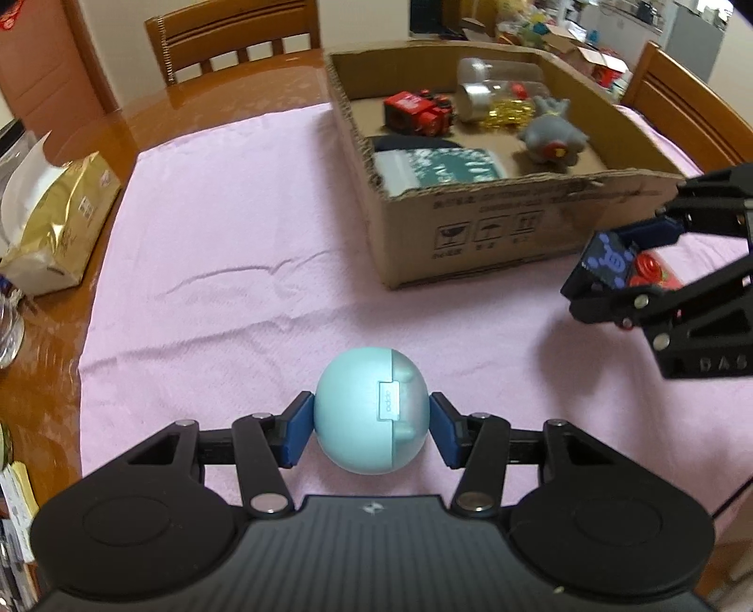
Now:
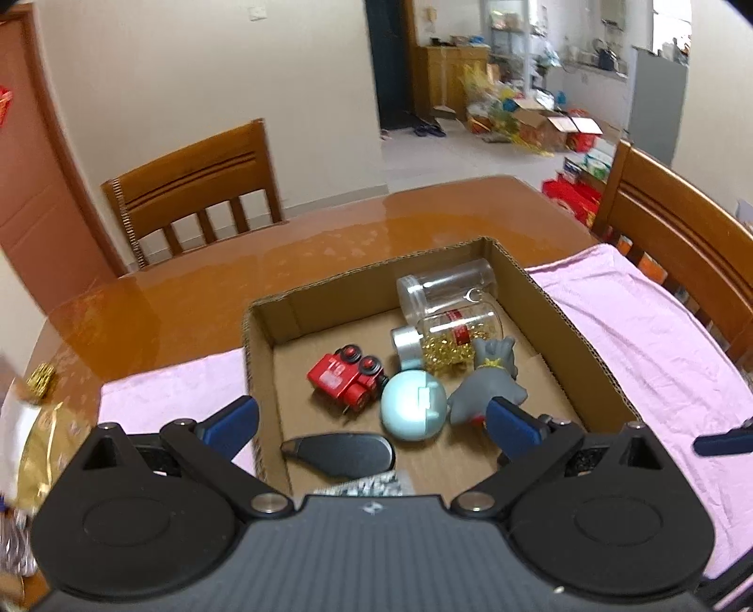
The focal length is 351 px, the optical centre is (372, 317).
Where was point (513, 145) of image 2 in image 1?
hidden
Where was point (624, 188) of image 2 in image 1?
[649, 78]
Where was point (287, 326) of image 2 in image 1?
[357, 82]
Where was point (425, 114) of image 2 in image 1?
[453, 24]
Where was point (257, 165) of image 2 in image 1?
[306, 10]
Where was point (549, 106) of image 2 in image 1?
[581, 39]
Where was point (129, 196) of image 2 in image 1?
[173, 31]
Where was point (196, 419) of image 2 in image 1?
[251, 154]
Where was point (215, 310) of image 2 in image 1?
[271, 91]
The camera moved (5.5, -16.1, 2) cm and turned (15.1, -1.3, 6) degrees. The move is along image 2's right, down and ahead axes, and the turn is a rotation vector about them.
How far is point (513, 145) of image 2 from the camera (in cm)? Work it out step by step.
Match in image 1: hidden, so can't triangulate
Depth by eye ≈ 276.2 cm
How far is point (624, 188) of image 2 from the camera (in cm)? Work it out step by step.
Match in image 1: (649, 78)
Lens distortion: too large to triangulate
Depth by eye ≈ 45.2 cm
